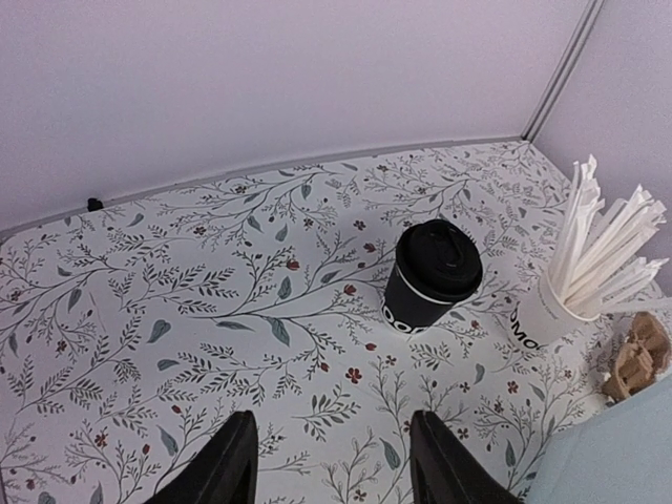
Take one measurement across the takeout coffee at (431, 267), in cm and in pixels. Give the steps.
Real size ≈ 11.2 cm
Edge pixels: (383, 304), (470, 239)
Size in pixels = √((470 - 383)² + (304 - 239)²) = 109 px
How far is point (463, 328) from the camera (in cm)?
41.3
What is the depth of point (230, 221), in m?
0.45
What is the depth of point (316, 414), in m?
0.32
